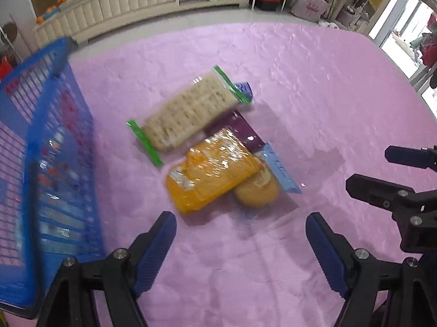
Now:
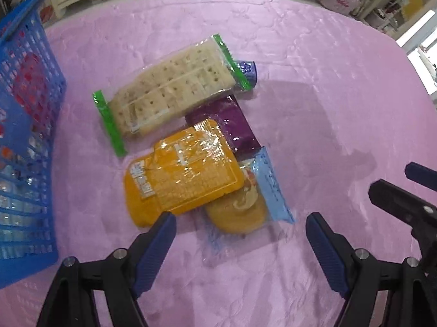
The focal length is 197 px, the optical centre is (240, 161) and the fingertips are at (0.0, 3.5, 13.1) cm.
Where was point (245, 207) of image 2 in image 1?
[263, 184]
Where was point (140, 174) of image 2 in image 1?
[180, 175]
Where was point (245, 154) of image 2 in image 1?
[255, 149]
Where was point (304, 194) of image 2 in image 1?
[306, 172]
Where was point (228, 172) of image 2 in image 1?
[246, 162]
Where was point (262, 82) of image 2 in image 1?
[257, 97]
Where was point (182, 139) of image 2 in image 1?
[207, 145]
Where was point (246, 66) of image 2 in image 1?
[242, 86]
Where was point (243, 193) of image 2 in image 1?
[260, 175]
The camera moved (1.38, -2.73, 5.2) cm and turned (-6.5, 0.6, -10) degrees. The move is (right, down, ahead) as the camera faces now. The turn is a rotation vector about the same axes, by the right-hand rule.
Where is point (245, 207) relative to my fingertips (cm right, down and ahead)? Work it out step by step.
In image 1: (263, 184)
Lens distortion: small
Without the rotation = (263, 184) rotated by (6.5, -0.6, 10) degrees = (258, 165)
Parallax in y = 165 - 207 = -42 px
Pixels from centre = 165 - 161 = 4 px
Depth = (focal length × move down - pixels from centre × move ahead) / parallax = (197 × (-2.73) - 4 × 5.2) / (-42) = (-537.81 - 20.8) / (-42) = -558.61 / (-42) = 13.3 cm
Right of the camera = (x - centre x) × depth / focal length = (245 - 240) × 13.3 / 197 = 0.3 cm
Down from the camera = (y - centre y) × depth / focal length = (207 - 161) × 13.3 / 197 = 3.1 cm
From the fingertips = (right, down, depth) - fingertips = (0.3, 3.1, 13.3) - (0.0, 3.5, 13.1) = (0.3, -0.4, 0.2) cm
If I closed now, would that point be between the fingertips? yes
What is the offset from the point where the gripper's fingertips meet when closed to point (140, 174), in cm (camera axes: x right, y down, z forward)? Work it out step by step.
In image 1: (180, 175)
Lens distortion: too large to triangulate
Depth by eye ≈ 12.8 cm
Right of the camera ≈ -7.1 cm
Down from the camera ≈ 0.9 cm
From the fingertips = (right, down, depth) - fingertips = (-7.1, 0.9, 12.8) - (0.0, 3.5, 13.1) = (-7.1, -2.6, -0.3) cm
If I closed now, would that point be between the fingertips? no
